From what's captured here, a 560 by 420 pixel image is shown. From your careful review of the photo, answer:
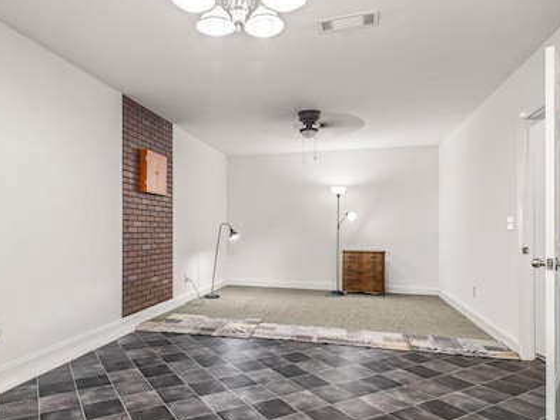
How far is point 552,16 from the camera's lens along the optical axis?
9.42 feet

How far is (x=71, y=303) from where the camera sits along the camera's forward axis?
3036 millimetres

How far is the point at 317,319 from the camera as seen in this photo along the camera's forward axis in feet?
14.7

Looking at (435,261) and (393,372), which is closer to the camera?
(393,372)

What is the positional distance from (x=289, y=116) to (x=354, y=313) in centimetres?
262

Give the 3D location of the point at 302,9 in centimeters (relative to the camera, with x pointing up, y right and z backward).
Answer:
(129, 13, -260)

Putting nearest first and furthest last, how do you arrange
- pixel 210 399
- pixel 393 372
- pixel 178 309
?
pixel 210 399, pixel 393 372, pixel 178 309

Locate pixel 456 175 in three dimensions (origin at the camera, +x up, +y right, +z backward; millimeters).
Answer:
(438, 2367, -5582)

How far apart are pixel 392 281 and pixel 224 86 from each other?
4.54 meters

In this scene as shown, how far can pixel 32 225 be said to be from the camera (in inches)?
105

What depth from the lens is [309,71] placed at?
3577 mm

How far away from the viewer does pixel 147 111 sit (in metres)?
4.44

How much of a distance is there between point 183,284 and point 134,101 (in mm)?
2550

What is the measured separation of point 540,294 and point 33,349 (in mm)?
4022

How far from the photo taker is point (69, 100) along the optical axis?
3139mm

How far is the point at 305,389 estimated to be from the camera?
2542 mm

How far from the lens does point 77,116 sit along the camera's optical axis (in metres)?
3.24

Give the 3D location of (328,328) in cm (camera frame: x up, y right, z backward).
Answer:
(-128, 50, -408)

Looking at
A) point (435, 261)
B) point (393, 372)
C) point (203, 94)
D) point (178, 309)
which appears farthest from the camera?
point (435, 261)

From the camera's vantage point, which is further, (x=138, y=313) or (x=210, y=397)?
(x=138, y=313)

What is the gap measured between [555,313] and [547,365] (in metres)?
0.26

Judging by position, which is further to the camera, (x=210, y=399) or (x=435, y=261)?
(x=435, y=261)

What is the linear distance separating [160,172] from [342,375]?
3.04 metres
